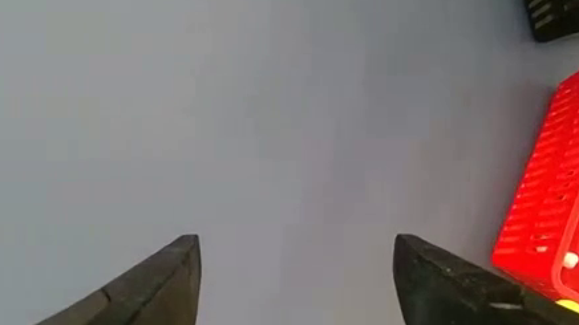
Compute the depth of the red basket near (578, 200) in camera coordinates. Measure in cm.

20.6 cm

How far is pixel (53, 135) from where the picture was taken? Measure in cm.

20.0 cm

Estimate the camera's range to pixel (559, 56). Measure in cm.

29.0 cm

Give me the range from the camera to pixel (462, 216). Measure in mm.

251 mm

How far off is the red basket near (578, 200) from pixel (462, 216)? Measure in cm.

5.8 cm

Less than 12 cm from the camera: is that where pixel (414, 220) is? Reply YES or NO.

NO

